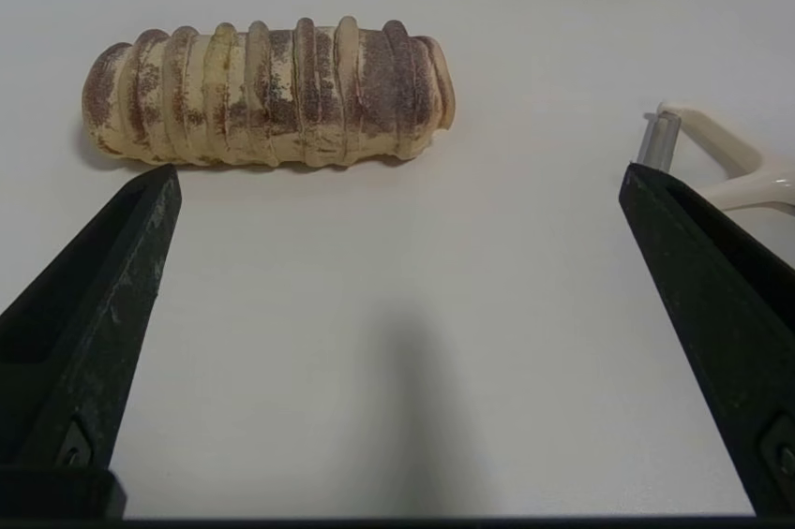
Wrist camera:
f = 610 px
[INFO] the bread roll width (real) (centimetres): 6.7
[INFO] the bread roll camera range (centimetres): 26.4
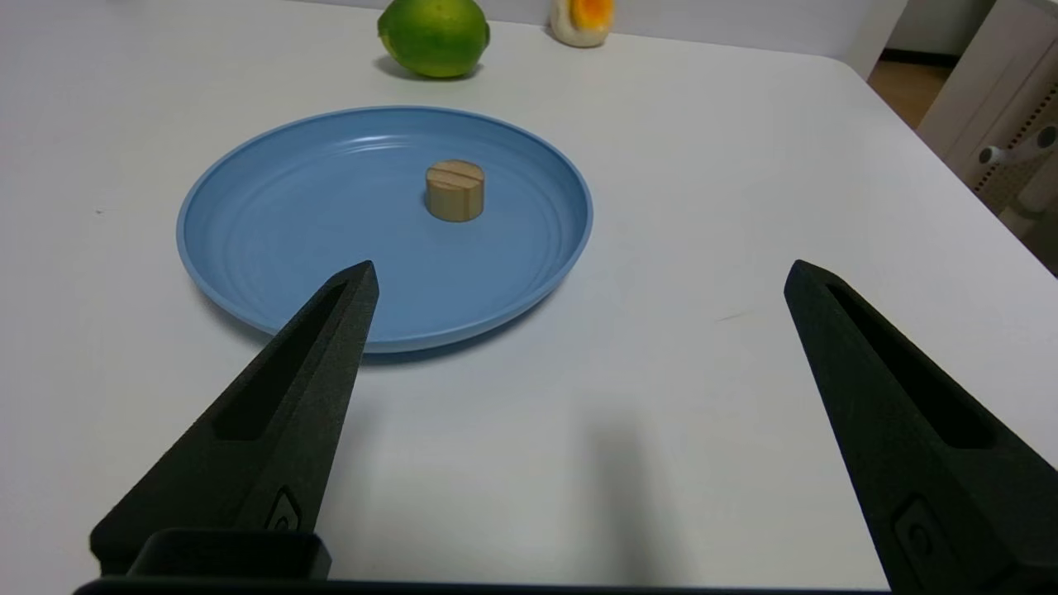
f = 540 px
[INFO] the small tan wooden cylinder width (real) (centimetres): 3.1
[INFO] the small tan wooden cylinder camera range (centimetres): 28.1
